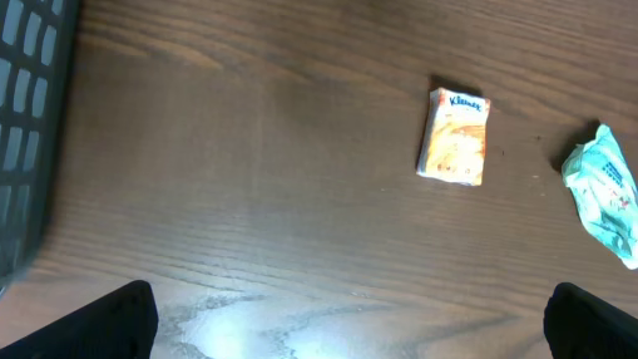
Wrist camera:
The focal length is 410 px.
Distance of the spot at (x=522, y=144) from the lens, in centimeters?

36 cm

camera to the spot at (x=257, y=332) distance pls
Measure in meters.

0.35 m

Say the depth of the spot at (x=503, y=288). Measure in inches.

14 in

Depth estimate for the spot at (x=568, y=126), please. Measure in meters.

0.36 m

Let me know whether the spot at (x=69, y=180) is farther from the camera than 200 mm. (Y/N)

Y

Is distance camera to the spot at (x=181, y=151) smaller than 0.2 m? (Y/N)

N

